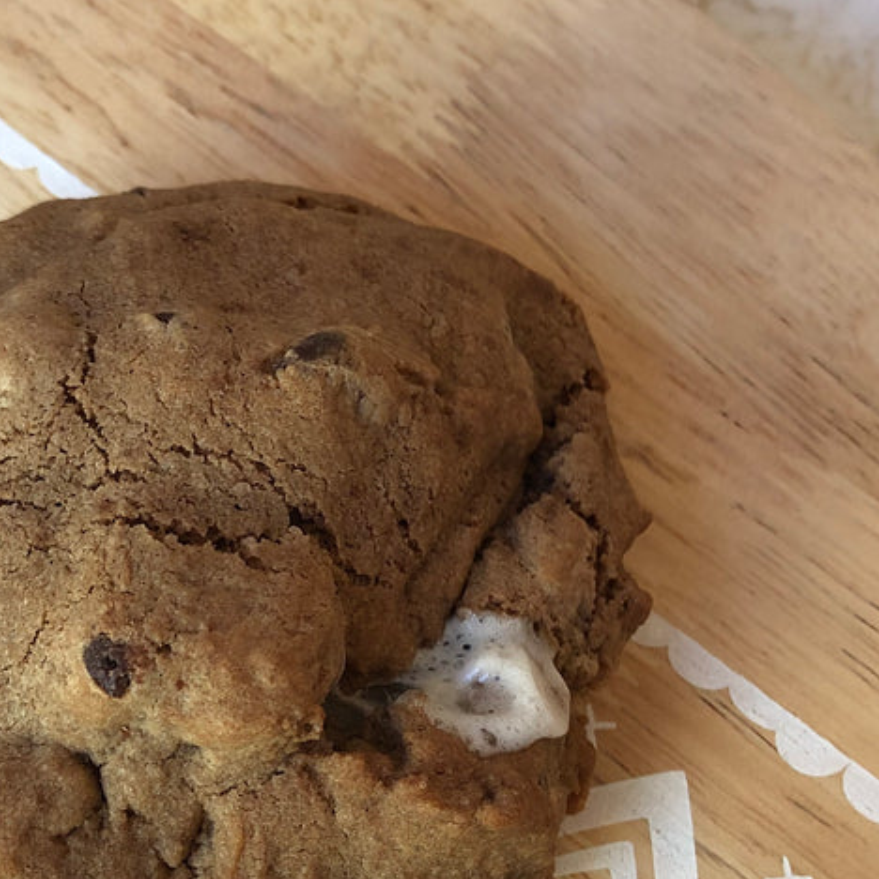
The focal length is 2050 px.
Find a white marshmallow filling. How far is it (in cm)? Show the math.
Position in the image: (491, 682)
Edge pixels: (419, 652), (568, 718)
Apparent size = √((568 − 419)² + (718 − 652)²) = 163 px
Real size ≈ 1.7 cm
Depth = focal length × real size / apparent size = 2050 × 1.7 / 163 = 21.4 cm
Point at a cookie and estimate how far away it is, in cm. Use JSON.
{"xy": [188, 626], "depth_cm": 19.6}
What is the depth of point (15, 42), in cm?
26.2
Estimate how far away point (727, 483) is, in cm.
24.8
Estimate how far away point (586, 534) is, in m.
0.220
